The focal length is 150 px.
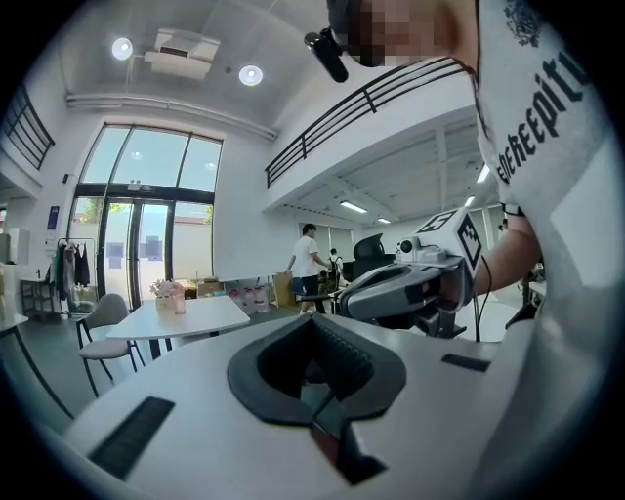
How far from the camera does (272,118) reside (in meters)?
3.658

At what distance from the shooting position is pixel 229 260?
3.116 m

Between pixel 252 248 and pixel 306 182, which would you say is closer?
pixel 306 182

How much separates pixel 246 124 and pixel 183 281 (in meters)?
4.442

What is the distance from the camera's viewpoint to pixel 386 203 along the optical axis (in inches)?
177.27

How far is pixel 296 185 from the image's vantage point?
2702mm

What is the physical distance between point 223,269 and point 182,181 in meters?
2.358

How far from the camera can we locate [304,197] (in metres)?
3.883

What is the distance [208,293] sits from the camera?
2404 millimetres

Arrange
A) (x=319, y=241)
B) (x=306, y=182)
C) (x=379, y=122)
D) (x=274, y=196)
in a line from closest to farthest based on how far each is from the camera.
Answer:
(x=379, y=122), (x=306, y=182), (x=274, y=196), (x=319, y=241)

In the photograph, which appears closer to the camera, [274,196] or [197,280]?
[197,280]

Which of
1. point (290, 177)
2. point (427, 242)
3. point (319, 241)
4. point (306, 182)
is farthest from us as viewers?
point (319, 241)

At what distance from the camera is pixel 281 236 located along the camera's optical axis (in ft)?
13.689

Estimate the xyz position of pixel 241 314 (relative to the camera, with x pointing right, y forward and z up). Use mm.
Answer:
(-386, 738, -388)

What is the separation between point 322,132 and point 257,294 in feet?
11.375

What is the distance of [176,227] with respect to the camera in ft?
8.559

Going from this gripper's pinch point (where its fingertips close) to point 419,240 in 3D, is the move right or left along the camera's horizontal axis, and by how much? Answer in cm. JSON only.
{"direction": "right", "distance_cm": 13.7}

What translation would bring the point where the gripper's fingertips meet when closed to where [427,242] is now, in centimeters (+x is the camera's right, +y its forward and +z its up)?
(13.8, 4.5, 5.8)

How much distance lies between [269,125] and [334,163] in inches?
139.10

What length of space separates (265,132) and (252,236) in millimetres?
3258

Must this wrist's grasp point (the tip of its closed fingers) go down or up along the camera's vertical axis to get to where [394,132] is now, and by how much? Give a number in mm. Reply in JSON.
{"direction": "up", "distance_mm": 1384}

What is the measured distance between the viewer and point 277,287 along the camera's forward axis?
145.57 inches

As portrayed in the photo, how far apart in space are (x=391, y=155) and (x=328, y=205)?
2.572 m

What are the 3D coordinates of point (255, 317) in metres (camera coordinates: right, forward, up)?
(-1.058, 2.564, -1.382)

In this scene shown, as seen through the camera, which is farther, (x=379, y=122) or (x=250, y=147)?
(x=250, y=147)

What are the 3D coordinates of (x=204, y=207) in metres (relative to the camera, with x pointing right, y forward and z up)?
(-2.573, 3.064, 0.945)

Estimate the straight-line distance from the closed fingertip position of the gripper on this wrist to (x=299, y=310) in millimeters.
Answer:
3385
